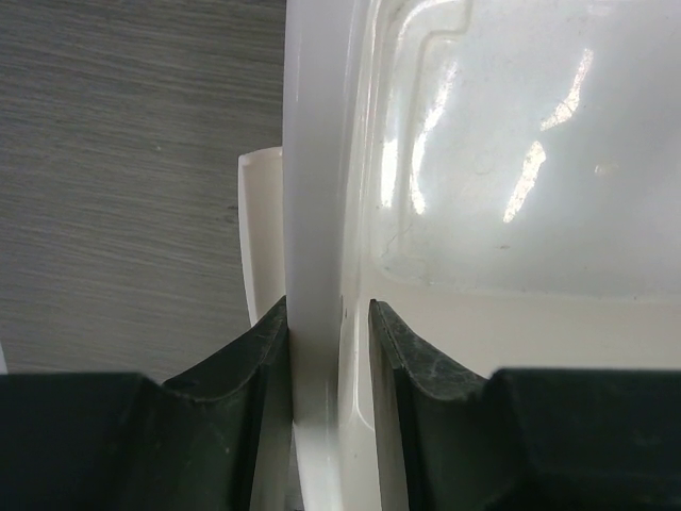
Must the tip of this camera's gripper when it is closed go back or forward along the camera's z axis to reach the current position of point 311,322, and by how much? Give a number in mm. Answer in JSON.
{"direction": "back", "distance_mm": 36}

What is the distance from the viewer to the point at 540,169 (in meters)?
0.26

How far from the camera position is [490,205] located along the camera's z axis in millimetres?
272

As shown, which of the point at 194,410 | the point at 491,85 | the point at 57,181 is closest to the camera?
the point at 194,410

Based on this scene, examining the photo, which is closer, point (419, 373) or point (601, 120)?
point (419, 373)

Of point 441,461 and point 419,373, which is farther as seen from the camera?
point 419,373

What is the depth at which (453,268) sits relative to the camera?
0.948ft

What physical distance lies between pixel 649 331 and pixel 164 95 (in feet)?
1.17

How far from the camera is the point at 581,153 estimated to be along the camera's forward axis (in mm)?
257

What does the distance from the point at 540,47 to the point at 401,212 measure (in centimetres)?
12.2

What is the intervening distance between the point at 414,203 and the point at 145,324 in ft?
0.77

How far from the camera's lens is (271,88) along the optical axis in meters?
0.26

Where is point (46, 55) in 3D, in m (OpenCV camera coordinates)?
(-0.183, -0.125, 0.255)

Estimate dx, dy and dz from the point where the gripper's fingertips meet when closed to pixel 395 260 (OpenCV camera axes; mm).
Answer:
(40, -15, 138)

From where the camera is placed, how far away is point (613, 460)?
0.03m

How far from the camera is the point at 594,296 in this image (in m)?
0.29

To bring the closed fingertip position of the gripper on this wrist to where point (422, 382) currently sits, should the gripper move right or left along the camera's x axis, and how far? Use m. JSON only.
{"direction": "right", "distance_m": 0.017}

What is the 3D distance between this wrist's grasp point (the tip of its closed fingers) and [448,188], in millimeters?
151

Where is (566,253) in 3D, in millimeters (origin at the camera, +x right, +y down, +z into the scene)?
(154, -2, 283)

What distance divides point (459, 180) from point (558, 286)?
10.8cm

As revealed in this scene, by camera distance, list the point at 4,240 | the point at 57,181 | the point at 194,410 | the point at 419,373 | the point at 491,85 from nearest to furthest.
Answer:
the point at 194,410 < the point at 419,373 < the point at 491,85 < the point at 57,181 < the point at 4,240

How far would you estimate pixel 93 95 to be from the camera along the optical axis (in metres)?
0.26

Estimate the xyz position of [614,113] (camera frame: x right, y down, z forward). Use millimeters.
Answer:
(164, -86, 247)

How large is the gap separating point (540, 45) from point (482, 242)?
0.12m

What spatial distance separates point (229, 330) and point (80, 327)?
0.415 feet

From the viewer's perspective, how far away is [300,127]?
95 mm
